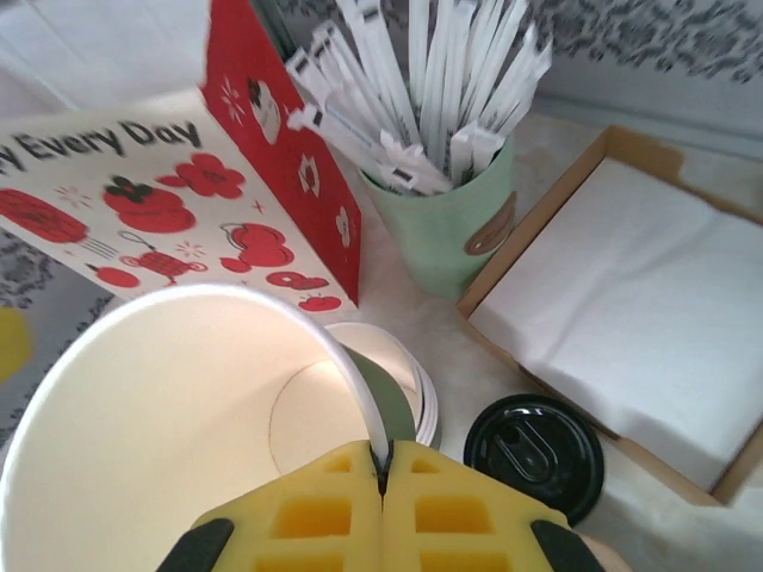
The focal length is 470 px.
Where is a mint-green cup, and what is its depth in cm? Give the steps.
Position in the image: (446, 232)
Edge pixels: (395, 240), (513, 212)
Size in the image = sqrt((513 - 395)**2 + (240 - 212)**2) = 121 px
Real size ~ 8.9 cm
Depth = focal length * real size / size in the image = 470 * 8.9 / 121 = 34.6 cm
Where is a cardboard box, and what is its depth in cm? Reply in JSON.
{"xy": [637, 149], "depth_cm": 38.8}
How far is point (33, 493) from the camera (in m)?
0.101
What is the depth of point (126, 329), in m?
0.107
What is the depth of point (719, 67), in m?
0.392
